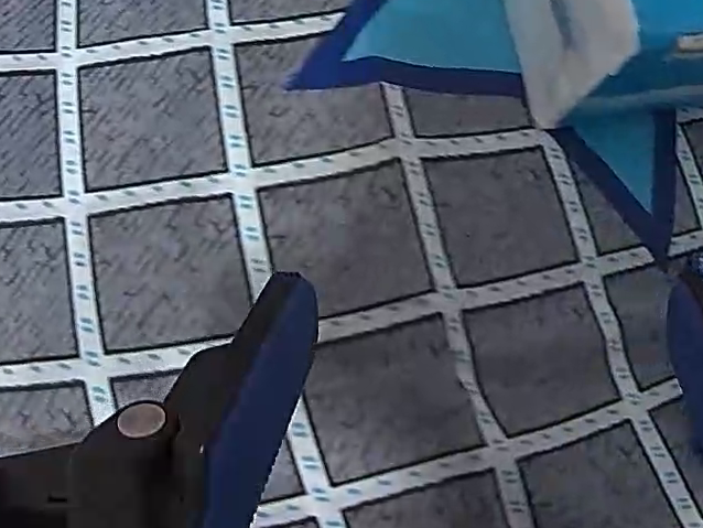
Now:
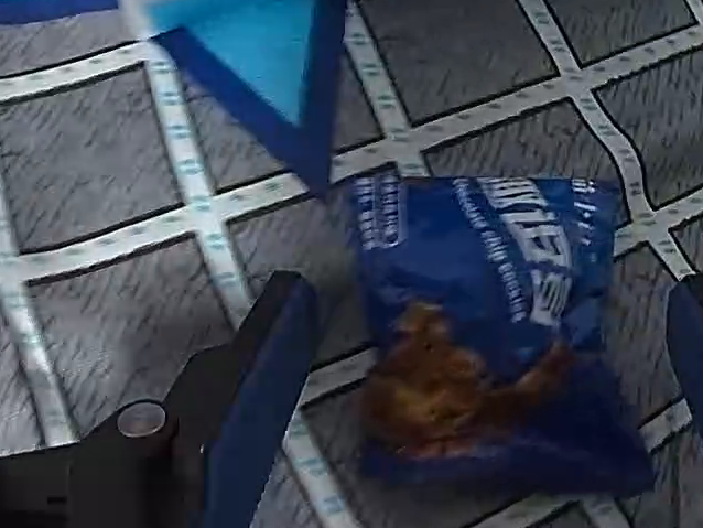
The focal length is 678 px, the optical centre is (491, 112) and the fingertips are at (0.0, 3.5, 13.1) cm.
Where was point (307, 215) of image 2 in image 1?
[653, 277]
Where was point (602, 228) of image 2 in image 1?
out of view
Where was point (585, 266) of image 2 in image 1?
out of view
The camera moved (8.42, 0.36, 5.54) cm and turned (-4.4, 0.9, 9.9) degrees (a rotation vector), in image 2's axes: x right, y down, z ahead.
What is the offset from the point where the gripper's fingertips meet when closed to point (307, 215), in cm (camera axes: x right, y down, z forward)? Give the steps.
Match in image 1: (653, 277)
Lens distortion: small
With the camera's turn undone = (653, 277) rotated by (4.4, -0.9, -9.9) degrees = (661, 194)
Shift in x = 661 - 307 = 354 px
Pixels from centre = 661 - 491 = 170 px
Depth = (focal length · move right - pixels from centre · move ahead) / shift = (678 · 8.42 - 170 · 5.54) / 354 = (5708.76 - 941.8) / 354 = 4766.96 / 354 = 13.5 cm
Right of the camera = (x - centre x) · depth / focal length = (307 - 491) · 13.5 / 678 = -3.7 cm
Down from the camera = (y - centre y) · depth / focal length = (215 - 112) · 13.5 / 678 = 2.1 cm
Offset = (right, down, depth) - fingertips = (-3.7, 2.1, 13.5) - (0.0, 3.5, 13.1) = (-3.7, -1.4, 0.4) cm
Between the fingers? maybe
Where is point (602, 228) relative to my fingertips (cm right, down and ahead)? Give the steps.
Match in image 1: out of view, so can't triangulate
Depth ≈ 12.8 cm
Right of the camera = (x - centre x) · depth / focal length = (602 - 491) · 12.8 / 678 = 2.1 cm
Down from the camera = (y - centre y) · depth / focal length = (228 - 112) · 12.8 / 678 = 2.2 cm
Offset = (right, down, depth) - fingertips = (2.1, 2.2, 12.8) - (0.0, 3.5, 13.1) = (2.1, -1.3, -0.3) cm
Between the fingers? maybe
